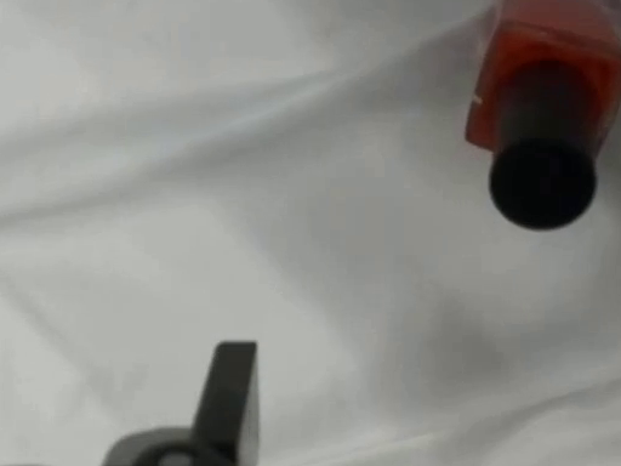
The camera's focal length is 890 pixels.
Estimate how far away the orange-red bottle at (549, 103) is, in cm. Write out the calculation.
True span ≈ 2.7 cm
Edge pixels: (477, 85), (612, 119)
Apparent span = √((612 - 477)² + (119 - 85)²) = 139 px
Depth = focal length · true span / apparent span = 890 · 2.7 / 139 = 17.3 cm
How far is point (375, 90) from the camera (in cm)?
22.6
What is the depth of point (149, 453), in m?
0.116
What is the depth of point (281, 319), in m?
0.263
